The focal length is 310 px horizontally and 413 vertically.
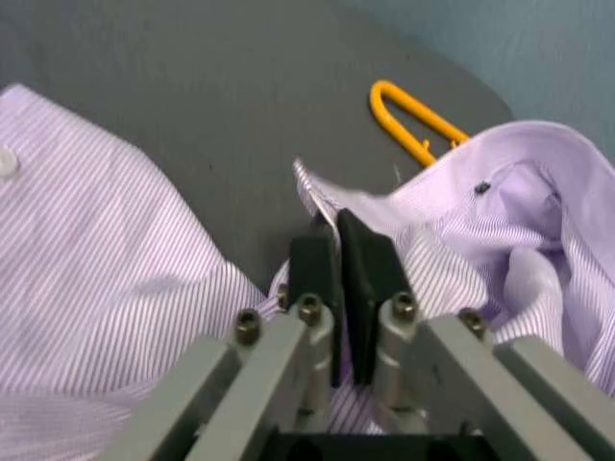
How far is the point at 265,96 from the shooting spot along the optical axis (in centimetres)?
24.3

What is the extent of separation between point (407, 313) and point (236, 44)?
23.4cm

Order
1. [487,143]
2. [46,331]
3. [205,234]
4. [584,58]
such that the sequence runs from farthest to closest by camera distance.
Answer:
[584,58] > [487,143] > [205,234] > [46,331]

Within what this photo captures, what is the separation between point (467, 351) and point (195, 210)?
0.488 feet

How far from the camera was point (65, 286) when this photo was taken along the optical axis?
13.2 cm

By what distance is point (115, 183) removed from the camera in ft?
0.508

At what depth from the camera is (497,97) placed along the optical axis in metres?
0.450

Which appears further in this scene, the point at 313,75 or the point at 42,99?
the point at 313,75

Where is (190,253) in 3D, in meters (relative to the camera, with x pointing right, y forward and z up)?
(-0.059, 0.162, -0.008)

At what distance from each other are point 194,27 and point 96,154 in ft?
0.456

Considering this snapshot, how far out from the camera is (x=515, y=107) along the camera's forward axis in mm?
523

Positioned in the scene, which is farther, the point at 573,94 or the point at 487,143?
the point at 573,94

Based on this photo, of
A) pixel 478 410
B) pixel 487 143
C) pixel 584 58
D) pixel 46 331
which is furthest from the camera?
pixel 584 58

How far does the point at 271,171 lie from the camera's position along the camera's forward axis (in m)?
0.211

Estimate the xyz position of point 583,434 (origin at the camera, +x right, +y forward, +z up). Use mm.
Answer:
(54, 60, -30)

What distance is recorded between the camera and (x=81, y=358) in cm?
12.4

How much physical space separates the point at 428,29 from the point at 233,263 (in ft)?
1.562

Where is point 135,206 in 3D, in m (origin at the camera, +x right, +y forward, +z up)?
(-0.086, 0.156, 0.009)

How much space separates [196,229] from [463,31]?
1.734 feet

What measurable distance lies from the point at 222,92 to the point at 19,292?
0.497 ft

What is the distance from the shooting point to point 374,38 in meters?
0.366

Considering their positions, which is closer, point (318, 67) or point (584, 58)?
point (318, 67)

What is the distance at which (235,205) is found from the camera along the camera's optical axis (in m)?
0.190
